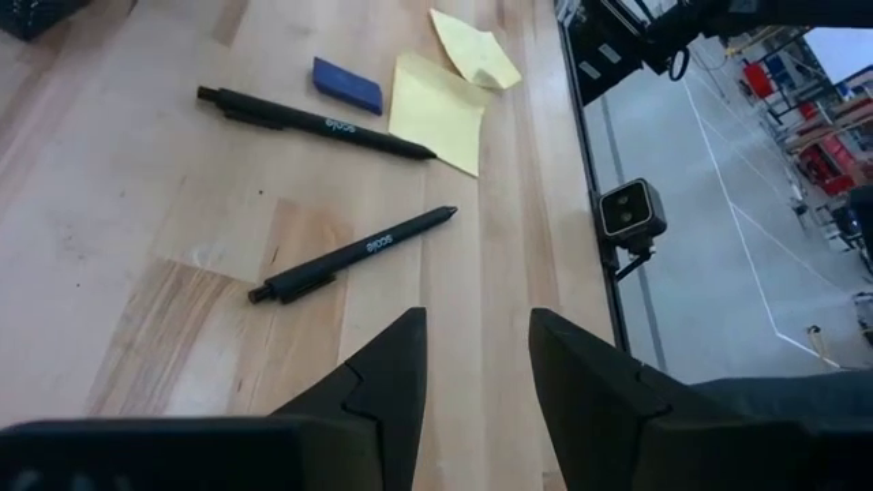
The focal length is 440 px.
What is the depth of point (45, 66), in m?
0.18
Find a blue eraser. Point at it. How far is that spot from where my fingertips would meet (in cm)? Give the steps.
Where the fingertips would meet: pixel (481, 327), depth ≈ 11.0 cm
Blue eraser: pixel (347, 83), depth ≈ 27.2 cm
Forward = object depth - fingertip depth = 27.2 - 11.0 = 16.2 cm
Right of the fingertips ≈ -6.8 cm
Down from the fingertips ≈ -12.1 cm
Distance = sqrt(forward^2 + right^2 + down^2) = sqrt(16.2^2 + (-6.8)^2 + (-12.1)^2) = 21.3 cm
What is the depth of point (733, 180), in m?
3.85
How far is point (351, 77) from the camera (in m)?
0.28
